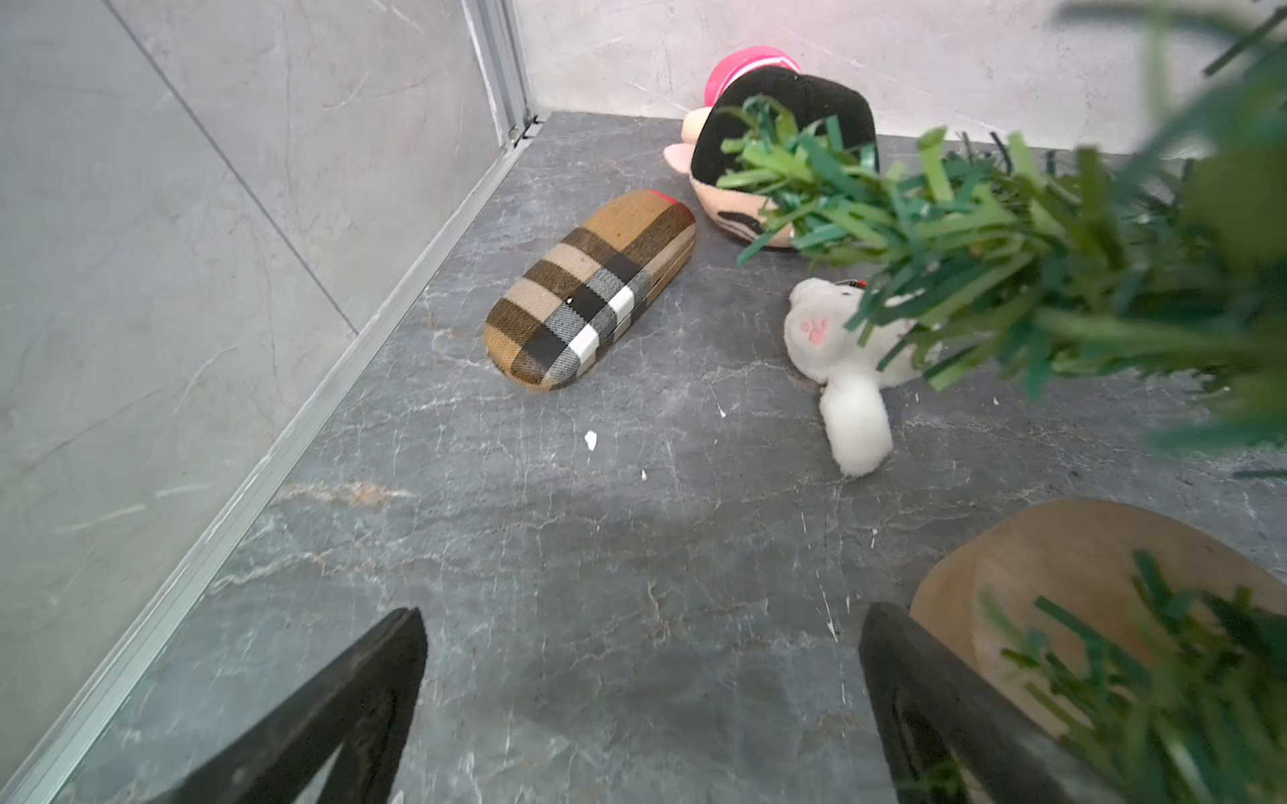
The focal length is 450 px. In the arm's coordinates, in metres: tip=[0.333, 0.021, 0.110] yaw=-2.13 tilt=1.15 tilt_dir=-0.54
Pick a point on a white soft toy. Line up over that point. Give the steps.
White soft toy: pixel (824, 350)
Going straight down, the gripper lands at: (653, 699)
Gap right in the picture ≈ 0.087 m
Gap up in the picture ≈ 0.131 m
Picture right, in the arm's axes = (cos(yaw), sin(yaw)) = (cos(-2.13), sin(-2.13)) = (-0.531, -0.848)
Picture up, in the arm's axes = (-sin(yaw), cos(yaw)) = (0.848, -0.531)
Move = gap right × picture right + gap up × picture up = 0.087 × (-0.531, -0.848) + 0.131 × (0.848, -0.531) = (0.065, -0.143) m
New position = tip + move = (0.333, 0.021) + (0.065, -0.143) = (0.398, -0.122) m
Length of the move = √(0.065² + (-0.143)²) = 0.157 m
Lined up before moving (within 0.02 m)? 0.157 ≥ 0.02, so no
